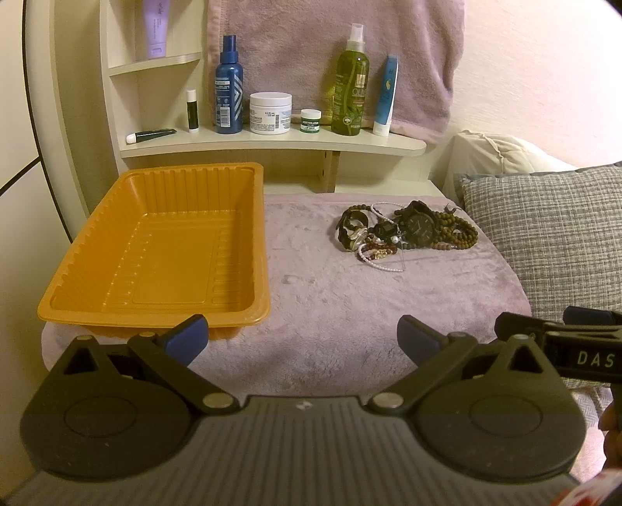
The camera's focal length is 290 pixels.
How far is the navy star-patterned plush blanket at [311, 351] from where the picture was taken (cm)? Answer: not in view
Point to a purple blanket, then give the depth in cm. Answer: [342, 311], 28.3 centimeters
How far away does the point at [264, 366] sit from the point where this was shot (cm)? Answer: about 23.1 centimeters
